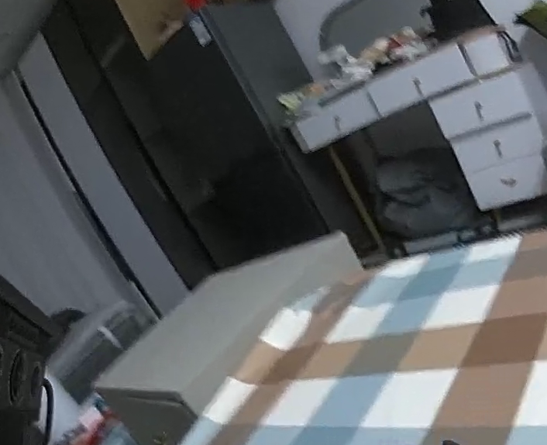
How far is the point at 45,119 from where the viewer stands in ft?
10.471

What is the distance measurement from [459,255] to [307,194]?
1594 millimetres

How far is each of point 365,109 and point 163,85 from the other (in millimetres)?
1097

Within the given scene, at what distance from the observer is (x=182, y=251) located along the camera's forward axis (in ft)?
9.689

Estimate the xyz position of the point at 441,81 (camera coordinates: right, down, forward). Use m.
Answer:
(0.540, -0.516, 1.550)

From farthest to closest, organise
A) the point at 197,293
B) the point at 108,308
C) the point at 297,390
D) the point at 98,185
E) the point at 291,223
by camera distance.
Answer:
the point at 98,185
the point at 291,223
the point at 108,308
the point at 197,293
the point at 297,390

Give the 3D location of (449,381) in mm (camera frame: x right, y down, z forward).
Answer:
(130, 116, 322)

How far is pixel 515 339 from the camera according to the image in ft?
1.056

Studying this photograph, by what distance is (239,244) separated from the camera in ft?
8.451

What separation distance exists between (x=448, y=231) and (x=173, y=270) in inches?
73.37

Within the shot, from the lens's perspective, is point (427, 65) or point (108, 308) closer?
point (427, 65)

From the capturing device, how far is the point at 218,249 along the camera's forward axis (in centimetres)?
273.0

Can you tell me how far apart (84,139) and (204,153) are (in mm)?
1154

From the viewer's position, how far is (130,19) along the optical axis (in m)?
2.366

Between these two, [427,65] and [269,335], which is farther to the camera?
[427,65]

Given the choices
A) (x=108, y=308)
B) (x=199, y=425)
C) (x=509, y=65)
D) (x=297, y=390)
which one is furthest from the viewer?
(x=108, y=308)

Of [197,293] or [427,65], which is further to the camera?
[427,65]

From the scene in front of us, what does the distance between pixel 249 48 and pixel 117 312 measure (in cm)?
126.8

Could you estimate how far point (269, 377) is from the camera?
511 mm

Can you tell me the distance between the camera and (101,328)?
1783mm

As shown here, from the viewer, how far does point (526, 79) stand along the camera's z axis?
4.831 feet

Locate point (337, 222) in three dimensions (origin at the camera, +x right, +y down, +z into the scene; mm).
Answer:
(289, -1, 2176)

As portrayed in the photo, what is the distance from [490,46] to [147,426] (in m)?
1.505
